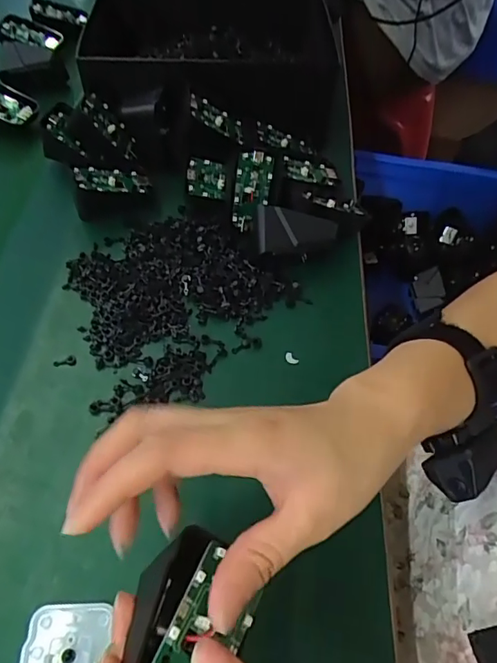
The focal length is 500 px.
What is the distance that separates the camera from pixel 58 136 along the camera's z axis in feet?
1.437

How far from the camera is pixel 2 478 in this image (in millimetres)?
298

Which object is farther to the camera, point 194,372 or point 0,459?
point 194,372

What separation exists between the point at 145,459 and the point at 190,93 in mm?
330

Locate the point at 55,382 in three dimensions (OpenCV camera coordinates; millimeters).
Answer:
(-132, 34, 341)

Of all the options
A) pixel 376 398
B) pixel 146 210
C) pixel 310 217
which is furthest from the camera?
pixel 146 210

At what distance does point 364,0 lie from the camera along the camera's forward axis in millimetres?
945

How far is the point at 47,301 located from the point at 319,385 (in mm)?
213

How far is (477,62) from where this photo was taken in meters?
1.022

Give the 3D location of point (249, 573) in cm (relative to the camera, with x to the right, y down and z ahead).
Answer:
(0.0, 9.4, 19.4)

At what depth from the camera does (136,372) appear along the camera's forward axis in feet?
1.136

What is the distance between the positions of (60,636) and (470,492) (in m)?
0.234

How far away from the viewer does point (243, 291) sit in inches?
15.13

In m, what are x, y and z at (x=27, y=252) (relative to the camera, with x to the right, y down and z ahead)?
(-0.178, -0.064, 0.402)

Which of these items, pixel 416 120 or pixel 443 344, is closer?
pixel 443 344

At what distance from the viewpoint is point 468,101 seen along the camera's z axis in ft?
3.873

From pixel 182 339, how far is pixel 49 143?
22.8 cm

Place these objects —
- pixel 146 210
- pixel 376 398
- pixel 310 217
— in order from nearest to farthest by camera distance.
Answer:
pixel 376 398, pixel 310 217, pixel 146 210

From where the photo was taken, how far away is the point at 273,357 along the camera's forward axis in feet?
1.189

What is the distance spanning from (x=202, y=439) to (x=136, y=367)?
15.7 cm

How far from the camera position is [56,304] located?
1.236 ft

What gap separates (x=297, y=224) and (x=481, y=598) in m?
0.274

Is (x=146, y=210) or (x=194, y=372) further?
(x=146, y=210)
